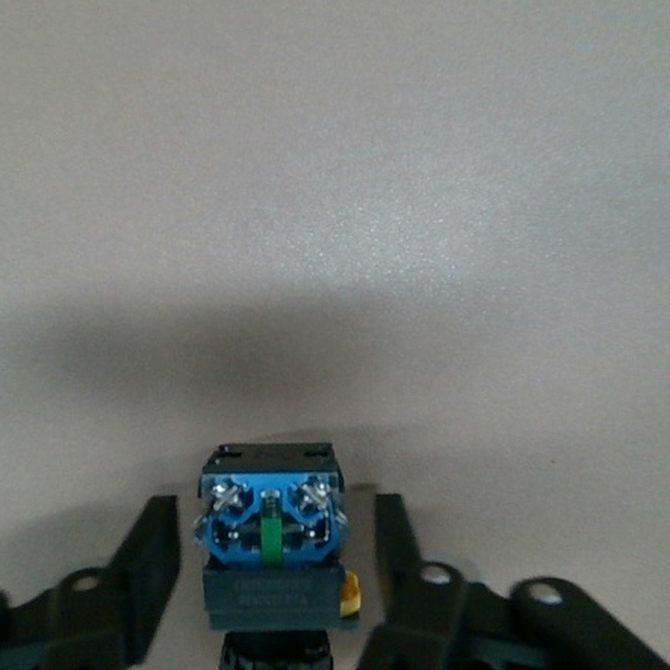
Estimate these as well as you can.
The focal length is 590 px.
- Find the depth of the button at (x=268, y=542). I need it in millimetres. Tell me briefly.
- That's 133 mm.
